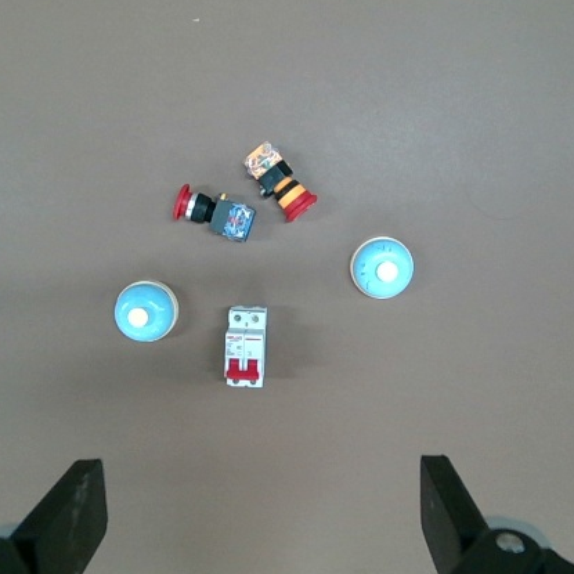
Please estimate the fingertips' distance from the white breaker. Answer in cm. 36.3
